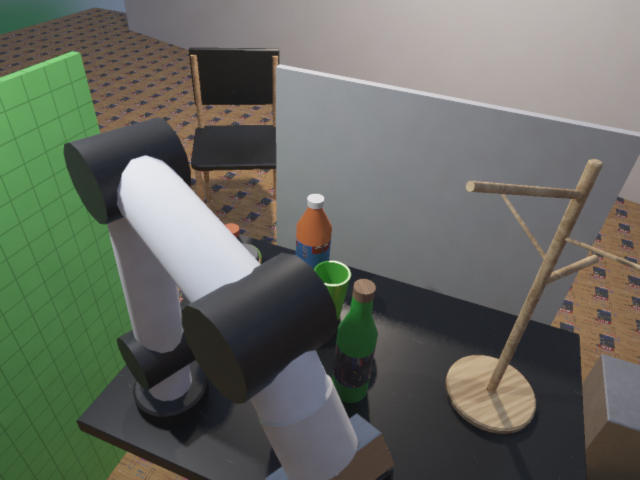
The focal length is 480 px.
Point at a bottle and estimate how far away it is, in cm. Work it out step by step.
Pixel: (314, 233)
Edge pixels: (296, 231), (331, 231)
Span in the image = 331 - 296 = 35 px
Real span ~ 6.4 cm
Depth = focal length * real span / span in the image = 480 * 6.4 / 35 = 87.8 cm
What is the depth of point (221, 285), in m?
0.376
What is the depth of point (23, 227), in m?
0.976
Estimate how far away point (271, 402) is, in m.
0.373
